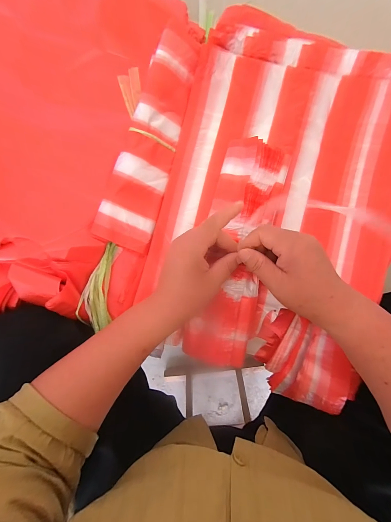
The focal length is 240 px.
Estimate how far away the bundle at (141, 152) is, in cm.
34.2
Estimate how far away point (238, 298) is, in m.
0.306
